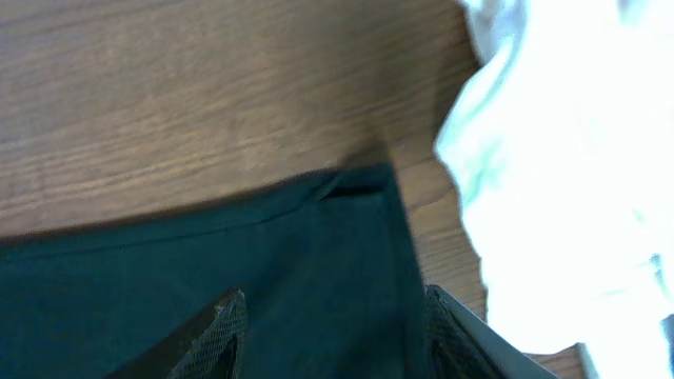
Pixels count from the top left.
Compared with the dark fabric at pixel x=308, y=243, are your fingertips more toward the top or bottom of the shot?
The fingertips are nearer the bottom of the shot than the dark fabric at pixel x=308, y=243.
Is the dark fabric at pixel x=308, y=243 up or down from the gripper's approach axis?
In the gripper frame, pointing straight at the dark fabric at pixel x=308, y=243 requires the gripper to move down.
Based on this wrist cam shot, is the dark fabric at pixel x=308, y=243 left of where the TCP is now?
Yes.
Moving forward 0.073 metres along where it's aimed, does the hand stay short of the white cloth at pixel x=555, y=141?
Yes.
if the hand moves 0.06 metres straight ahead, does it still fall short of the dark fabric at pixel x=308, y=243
Yes.
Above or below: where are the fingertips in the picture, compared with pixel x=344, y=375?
The fingertips appear above pixel x=344, y=375 in the picture.
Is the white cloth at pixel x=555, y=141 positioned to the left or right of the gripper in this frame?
Relative to the end effector, the white cloth at pixel x=555, y=141 falls on the right.
